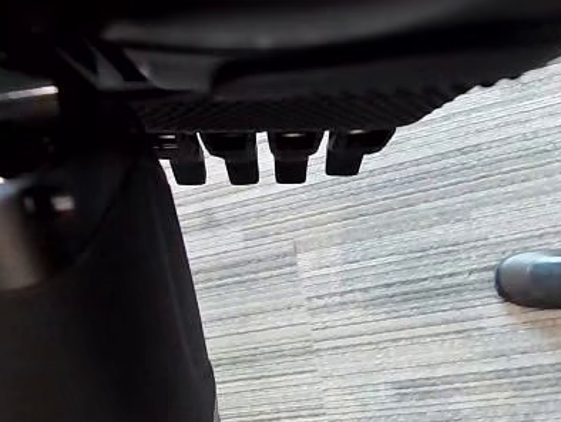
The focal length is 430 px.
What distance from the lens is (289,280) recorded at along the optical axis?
1.844 ft

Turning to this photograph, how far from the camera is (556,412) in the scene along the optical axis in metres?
0.482

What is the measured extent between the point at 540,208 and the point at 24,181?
1.898 feet

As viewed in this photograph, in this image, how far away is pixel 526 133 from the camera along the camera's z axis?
539mm

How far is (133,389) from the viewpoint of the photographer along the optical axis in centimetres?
5.4

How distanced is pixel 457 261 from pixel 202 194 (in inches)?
13.56

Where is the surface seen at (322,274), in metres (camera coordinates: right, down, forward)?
(0.054, 0.083, 0.556)

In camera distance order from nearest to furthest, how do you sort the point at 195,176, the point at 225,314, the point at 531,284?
the point at 195,176 < the point at 531,284 < the point at 225,314

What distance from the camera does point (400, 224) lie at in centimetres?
54.9

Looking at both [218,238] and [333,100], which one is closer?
[333,100]

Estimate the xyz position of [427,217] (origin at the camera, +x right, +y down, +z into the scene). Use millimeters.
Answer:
(181, 9, 544)

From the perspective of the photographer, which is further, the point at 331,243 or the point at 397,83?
the point at 331,243

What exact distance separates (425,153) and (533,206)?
0.444 ft

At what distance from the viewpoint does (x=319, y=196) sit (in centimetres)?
57.5

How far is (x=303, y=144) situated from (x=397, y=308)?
0.466 meters

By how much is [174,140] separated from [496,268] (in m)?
0.520

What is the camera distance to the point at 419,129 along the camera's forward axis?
0.567 metres

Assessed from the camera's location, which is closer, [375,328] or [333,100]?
[333,100]

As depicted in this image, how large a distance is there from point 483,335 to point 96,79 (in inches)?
21.58

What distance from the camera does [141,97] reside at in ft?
0.199

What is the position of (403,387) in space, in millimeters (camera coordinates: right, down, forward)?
(148, 212, 515)

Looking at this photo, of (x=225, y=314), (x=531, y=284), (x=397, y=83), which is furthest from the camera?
(x=225, y=314)

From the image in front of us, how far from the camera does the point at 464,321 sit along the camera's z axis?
1.690 ft
